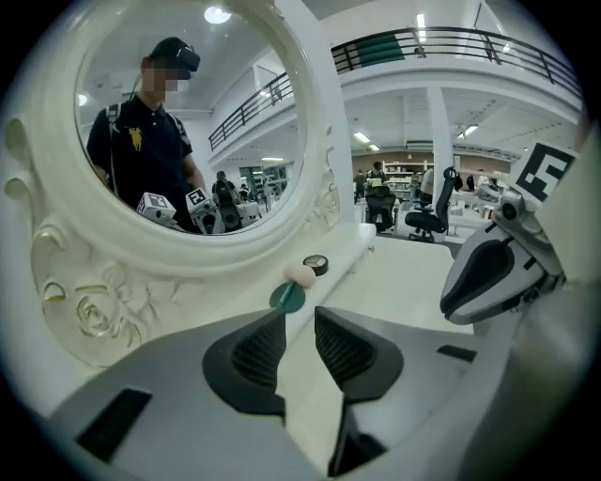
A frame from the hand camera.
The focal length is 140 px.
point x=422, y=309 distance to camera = 8.9in
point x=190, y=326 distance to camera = 6.3in
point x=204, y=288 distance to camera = 7.0in
